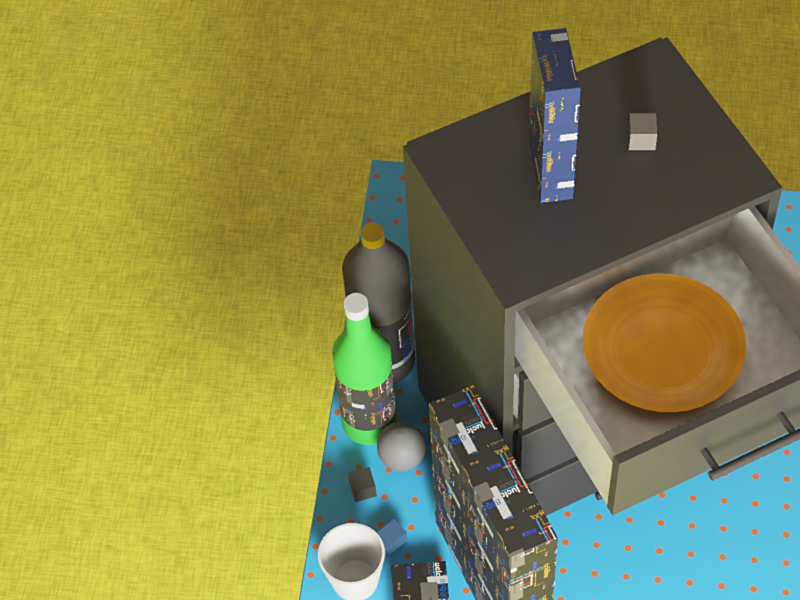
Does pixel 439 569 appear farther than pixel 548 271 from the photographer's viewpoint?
Yes

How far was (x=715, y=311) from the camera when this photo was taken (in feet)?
6.657

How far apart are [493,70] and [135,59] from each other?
73.5 cm

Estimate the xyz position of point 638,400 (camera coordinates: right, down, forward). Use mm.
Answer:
(264, 111, 1967)

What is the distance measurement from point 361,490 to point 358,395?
0.136m

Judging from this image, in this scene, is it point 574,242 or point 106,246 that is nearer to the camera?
point 574,242

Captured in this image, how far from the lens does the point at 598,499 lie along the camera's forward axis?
2.303 meters

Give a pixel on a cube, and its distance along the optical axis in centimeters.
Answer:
(362,484), 237.9 centimeters

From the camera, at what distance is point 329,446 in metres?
2.447

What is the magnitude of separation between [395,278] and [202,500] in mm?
945

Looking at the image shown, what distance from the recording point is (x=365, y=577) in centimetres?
233.4

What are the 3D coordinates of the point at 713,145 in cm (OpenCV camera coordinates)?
(35.4, -17.5, 201.0)

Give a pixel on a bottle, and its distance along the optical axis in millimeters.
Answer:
[384,292], 2300 millimeters

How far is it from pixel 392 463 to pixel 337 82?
1.388 m

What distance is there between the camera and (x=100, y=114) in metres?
3.577

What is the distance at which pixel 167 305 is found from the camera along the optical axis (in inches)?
130.75

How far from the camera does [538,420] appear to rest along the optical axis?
2.123 m

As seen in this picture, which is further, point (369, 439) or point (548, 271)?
point (369, 439)

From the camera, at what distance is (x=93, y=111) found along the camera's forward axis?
11.753ft
